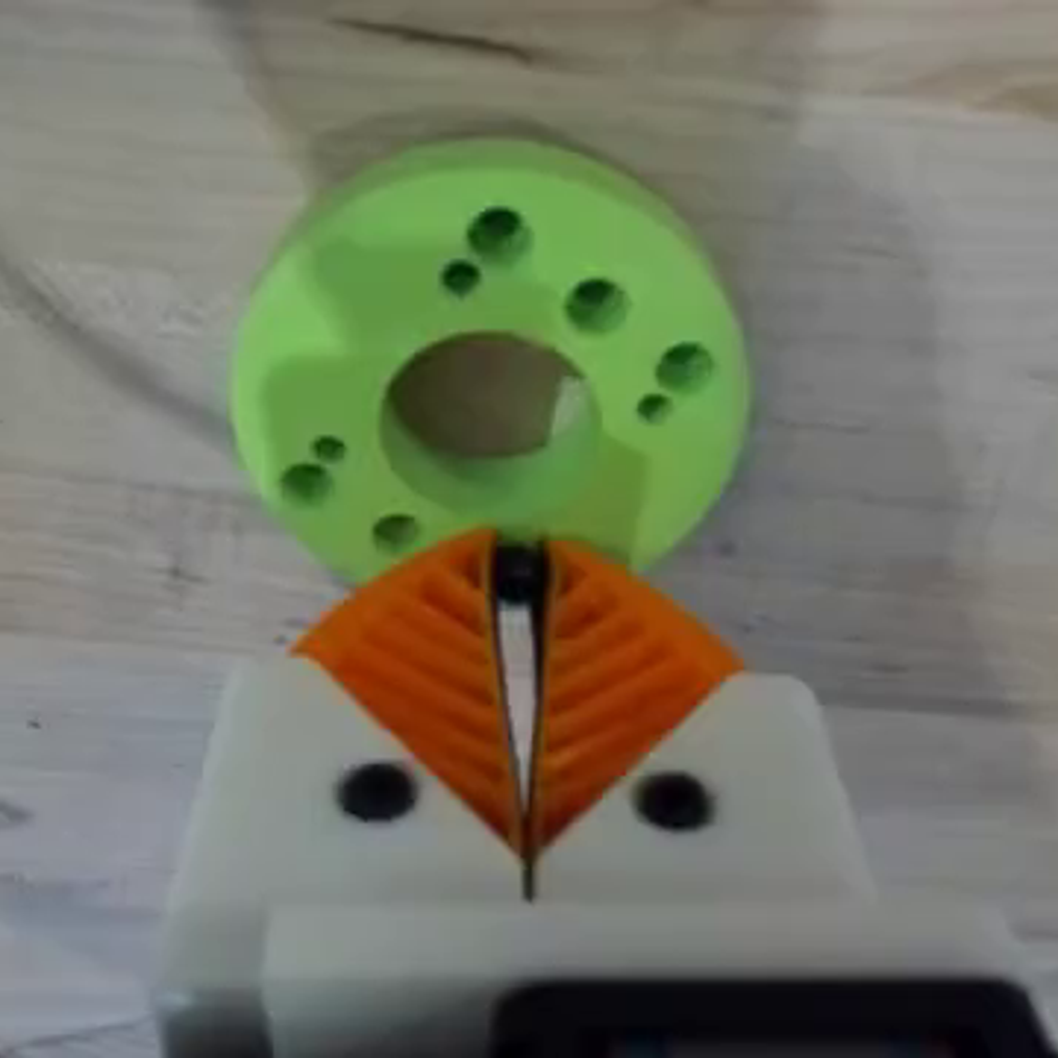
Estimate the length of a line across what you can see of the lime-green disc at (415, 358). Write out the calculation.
Physical size ≈ 8.4 cm
Endpoints: (234, 366), (742, 345)
Size in pixels = √((742 − 234)² + (366 − 345)²) = 508 px
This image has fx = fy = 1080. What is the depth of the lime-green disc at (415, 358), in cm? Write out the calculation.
Depth = focal length × physical size ÷ size in pixels = 1080 × 8.4 ÷ 508 = 17.9 cm
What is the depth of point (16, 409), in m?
0.205
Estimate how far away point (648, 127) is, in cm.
17.5
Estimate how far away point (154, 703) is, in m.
0.252
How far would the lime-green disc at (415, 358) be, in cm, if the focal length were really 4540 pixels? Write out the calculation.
Depth = focal length × physical size ÷ size in pixels = 4540 × 8.4 ÷ 508 = 75.1 cm
